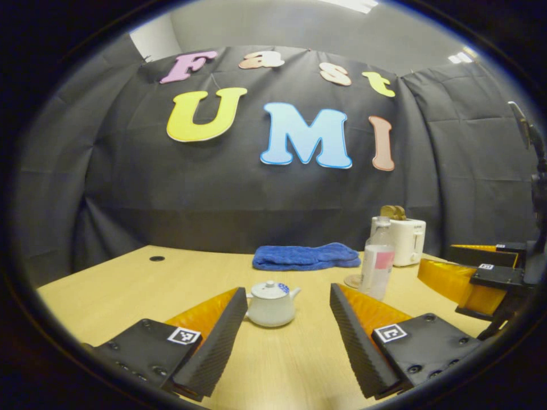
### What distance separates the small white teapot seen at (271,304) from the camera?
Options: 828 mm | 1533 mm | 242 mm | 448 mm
242 mm

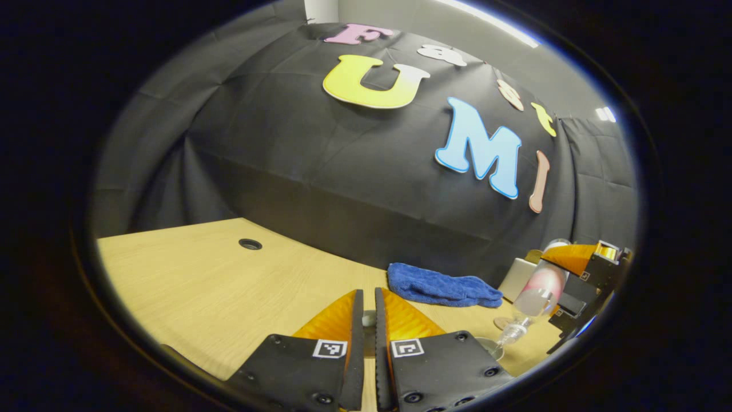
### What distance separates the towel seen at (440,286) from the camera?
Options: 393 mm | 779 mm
393 mm

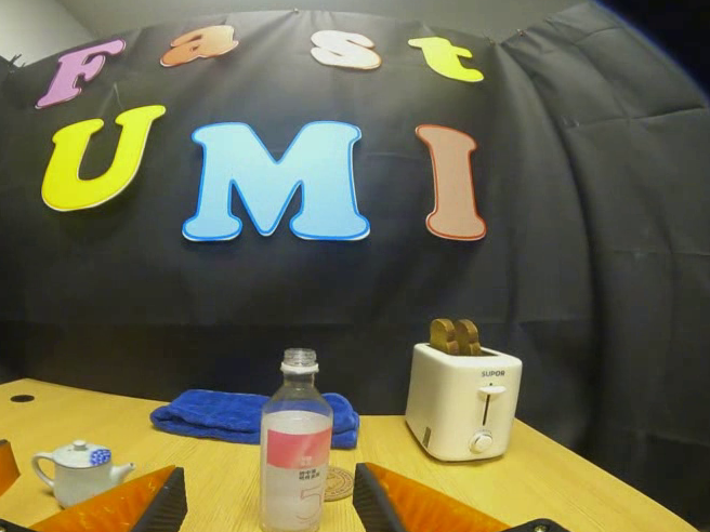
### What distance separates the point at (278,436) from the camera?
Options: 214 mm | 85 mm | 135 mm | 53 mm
214 mm

